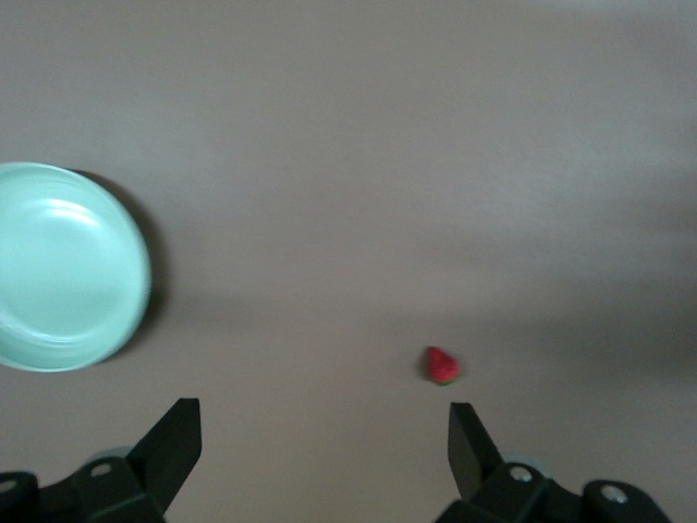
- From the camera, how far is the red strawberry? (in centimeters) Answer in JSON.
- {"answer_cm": 42.7}
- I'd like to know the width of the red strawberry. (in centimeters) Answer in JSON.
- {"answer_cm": 3.1}
